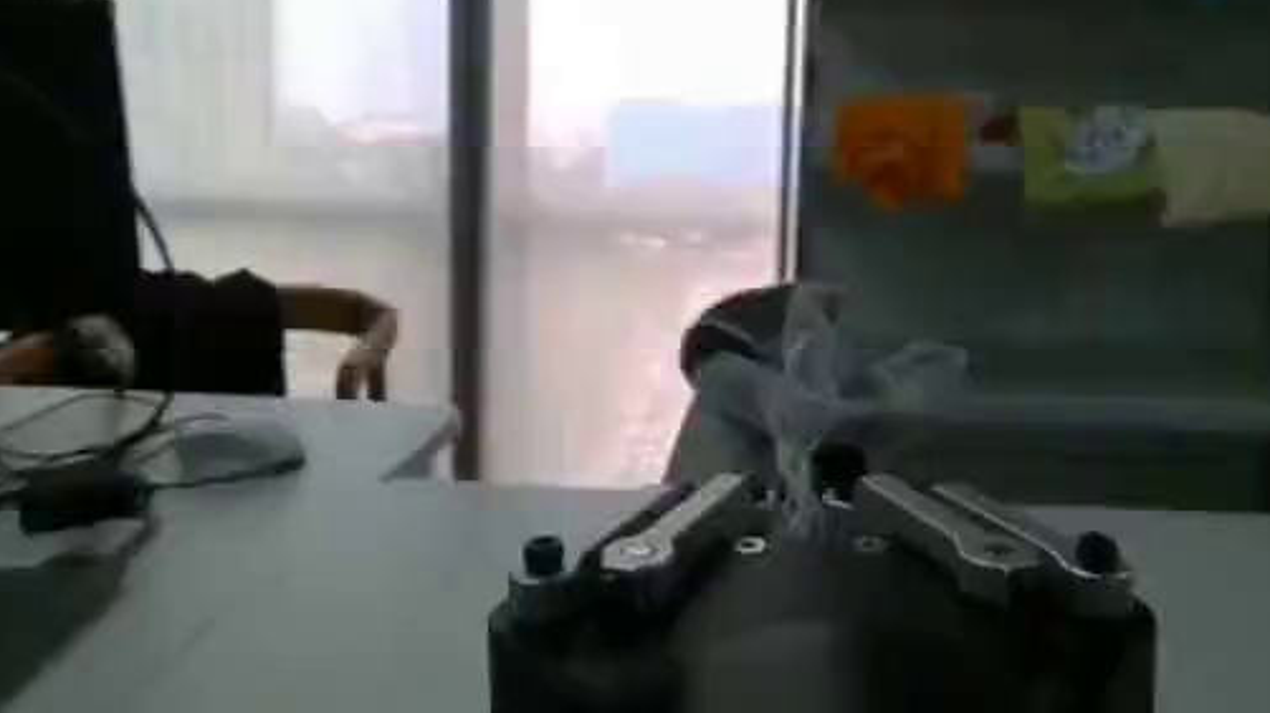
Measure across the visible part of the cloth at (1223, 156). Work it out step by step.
Real span ≈ 15.3 cm
Opposite edges: (1219, 111), (1230, 219)
Apparent span = √((1230 - 1219)² + (219 - 111)²) = 109 px
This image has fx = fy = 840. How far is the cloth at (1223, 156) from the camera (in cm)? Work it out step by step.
Depth = focal length · real span / apparent span = 840 · 15.3 / 109 = 117.9 cm
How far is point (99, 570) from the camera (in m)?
0.505
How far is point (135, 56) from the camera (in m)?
1.811
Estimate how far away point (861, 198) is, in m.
1.542
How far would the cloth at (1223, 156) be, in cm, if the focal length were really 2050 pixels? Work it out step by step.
Depth = focal length · real span / apparent span = 2050 · 15.3 / 109 = 287.8 cm
